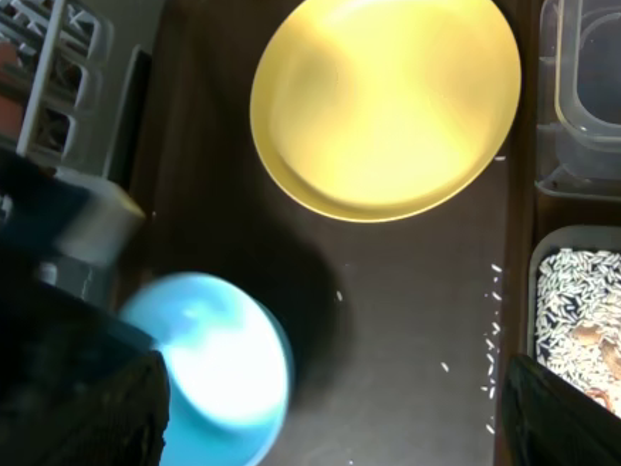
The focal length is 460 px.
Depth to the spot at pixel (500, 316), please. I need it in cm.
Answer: ~27.6 centimetres.
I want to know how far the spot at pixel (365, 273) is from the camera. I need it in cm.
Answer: ~31.1 centimetres.
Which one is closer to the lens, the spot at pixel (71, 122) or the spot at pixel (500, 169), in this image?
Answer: The spot at pixel (500, 169).
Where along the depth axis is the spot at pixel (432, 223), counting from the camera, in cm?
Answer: ~30.0 centimetres.
